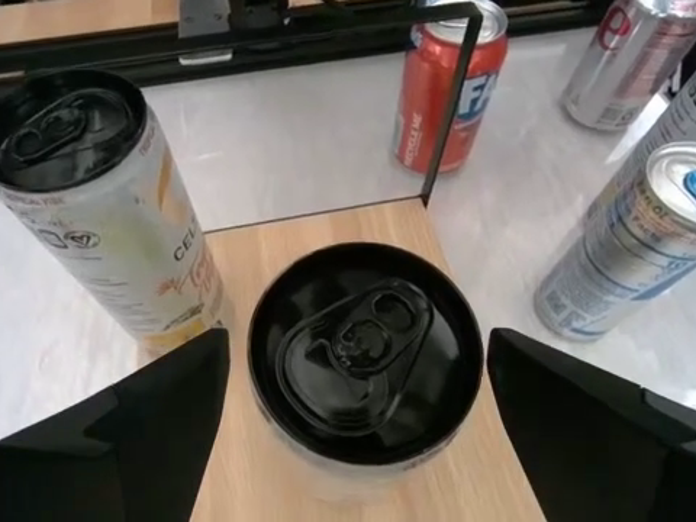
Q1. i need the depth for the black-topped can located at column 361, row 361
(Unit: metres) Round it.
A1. 0.11 metres

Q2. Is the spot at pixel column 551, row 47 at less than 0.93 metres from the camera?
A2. Yes

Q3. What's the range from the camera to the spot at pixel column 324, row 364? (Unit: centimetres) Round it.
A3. 11 centimetres

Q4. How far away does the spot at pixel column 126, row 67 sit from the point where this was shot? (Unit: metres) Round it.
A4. 0.45 metres

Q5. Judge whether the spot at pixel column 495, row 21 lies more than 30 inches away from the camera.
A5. No

